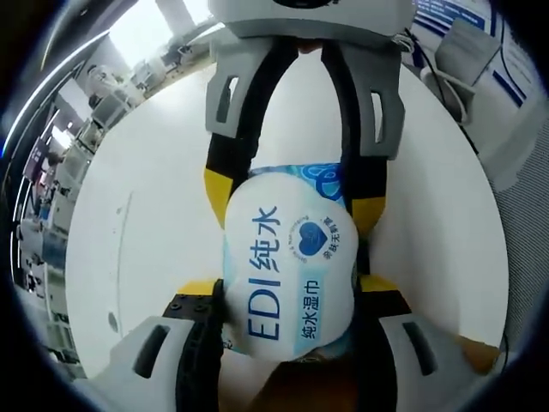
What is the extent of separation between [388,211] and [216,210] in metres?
0.146

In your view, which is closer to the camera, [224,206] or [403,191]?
[224,206]

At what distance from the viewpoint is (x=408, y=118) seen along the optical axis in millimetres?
187

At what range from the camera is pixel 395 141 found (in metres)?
0.075

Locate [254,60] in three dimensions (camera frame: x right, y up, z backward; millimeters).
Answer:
(-13, 67, -69)

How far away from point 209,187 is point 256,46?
8.5cm

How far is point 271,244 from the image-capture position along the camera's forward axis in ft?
0.295

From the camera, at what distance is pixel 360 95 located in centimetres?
6.9

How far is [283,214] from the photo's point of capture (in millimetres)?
93

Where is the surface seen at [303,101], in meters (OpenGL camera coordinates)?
(0.030, 0.141, -0.234)

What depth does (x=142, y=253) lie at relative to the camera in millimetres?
188

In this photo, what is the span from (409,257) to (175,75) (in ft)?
14.926

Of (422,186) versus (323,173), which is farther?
(422,186)

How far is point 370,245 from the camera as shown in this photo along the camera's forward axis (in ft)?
0.464

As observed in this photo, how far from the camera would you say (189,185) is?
21.3cm

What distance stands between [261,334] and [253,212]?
0.068m

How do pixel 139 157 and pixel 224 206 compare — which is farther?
pixel 139 157
